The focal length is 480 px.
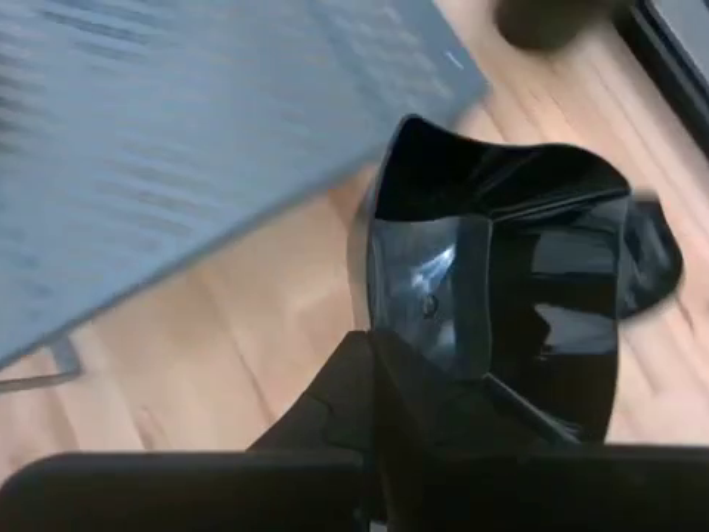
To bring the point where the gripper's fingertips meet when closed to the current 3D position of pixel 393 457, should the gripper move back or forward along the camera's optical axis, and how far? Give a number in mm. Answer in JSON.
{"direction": "back", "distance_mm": 28}

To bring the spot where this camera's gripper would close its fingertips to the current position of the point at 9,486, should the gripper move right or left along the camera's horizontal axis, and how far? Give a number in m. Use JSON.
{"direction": "left", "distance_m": 0.029}

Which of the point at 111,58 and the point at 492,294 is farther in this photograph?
the point at 111,58

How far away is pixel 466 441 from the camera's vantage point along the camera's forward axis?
0.200 ft

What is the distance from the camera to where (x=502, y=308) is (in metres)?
0.14

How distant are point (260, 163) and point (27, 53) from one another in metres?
0.14

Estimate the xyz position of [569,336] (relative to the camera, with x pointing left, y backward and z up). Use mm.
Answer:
(-62, -142, -20)

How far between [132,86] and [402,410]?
22.0 cm

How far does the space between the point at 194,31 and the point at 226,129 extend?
2.08 inches

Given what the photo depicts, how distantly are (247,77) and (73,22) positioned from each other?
9.8cm

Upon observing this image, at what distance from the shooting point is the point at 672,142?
15.22 inches

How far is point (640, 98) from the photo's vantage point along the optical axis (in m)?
0.39

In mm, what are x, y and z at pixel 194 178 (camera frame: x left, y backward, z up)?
(76, -223, 42)

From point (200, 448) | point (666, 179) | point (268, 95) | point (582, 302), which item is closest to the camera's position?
point (582, 302)

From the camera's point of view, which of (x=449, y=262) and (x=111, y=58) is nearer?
(x=449, y=262)

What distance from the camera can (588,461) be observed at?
1.43 inches

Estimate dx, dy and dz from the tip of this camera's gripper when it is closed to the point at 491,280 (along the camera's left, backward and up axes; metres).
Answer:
(-0.037, -0.036, 0.015)

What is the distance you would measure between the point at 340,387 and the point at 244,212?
16.1 cm

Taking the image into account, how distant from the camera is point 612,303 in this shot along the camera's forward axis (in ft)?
0.47

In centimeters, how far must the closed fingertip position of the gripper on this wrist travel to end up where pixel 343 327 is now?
24.4

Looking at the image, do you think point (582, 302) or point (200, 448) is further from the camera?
point (200, 448)

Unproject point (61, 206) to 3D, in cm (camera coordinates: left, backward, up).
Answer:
(14.0, -22.0, 2.9)

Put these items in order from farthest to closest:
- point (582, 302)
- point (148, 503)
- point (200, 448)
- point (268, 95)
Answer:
point (200, 448) > point (268, 95) > point (582, 302) > point (148, 503)

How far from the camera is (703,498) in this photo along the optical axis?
3.7cm

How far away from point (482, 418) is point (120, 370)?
1.100 feet

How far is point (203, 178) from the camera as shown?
0.22 meters

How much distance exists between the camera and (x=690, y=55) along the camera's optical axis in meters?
0.38
